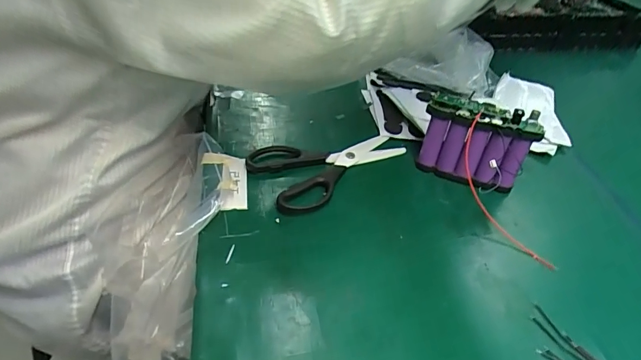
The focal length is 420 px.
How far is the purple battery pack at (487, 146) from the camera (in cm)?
46.0
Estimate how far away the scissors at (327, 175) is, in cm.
48.3
